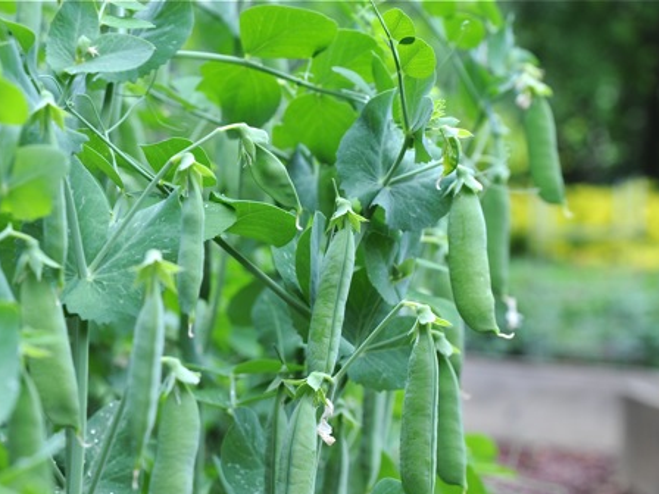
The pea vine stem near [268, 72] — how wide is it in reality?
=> 3 mm
